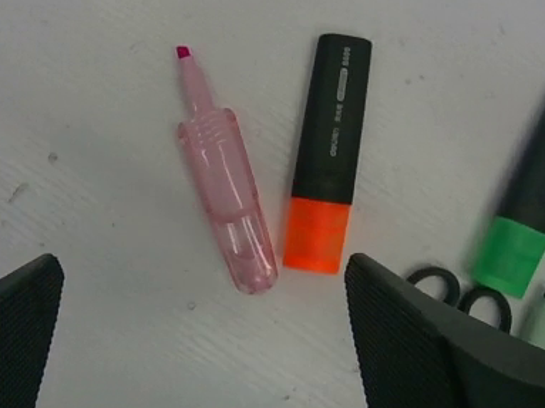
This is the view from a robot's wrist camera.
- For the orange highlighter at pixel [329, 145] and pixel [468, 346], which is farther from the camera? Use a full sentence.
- Of the orange highlighter at pixel [329, 145] and pixel [468, 346], the camera is farther from the orange highlighter at pixel [329, 145].
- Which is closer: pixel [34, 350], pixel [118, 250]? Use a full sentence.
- Between pixel [118, 250] and pixel [34, 350], the nearer to the camera turns out to be pixel [34, 350].
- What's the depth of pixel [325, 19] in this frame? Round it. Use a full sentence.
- Along the camera's viewing axis, pixel [325, 19] is 25cm out.
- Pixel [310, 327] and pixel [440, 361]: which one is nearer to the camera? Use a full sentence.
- Weighing pixel [310, 327] against pixel [440, 361] for camera distance, the nearer is pixel [440, 361].
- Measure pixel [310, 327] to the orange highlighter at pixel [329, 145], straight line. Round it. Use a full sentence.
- The real-world distance between pixel [310, 327] and the orange highlighter at pixel [329, 145] is approximately 9cm.
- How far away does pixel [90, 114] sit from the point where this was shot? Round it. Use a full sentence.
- The estimated depth of pixel [90, 114] from the camera is 24cm.
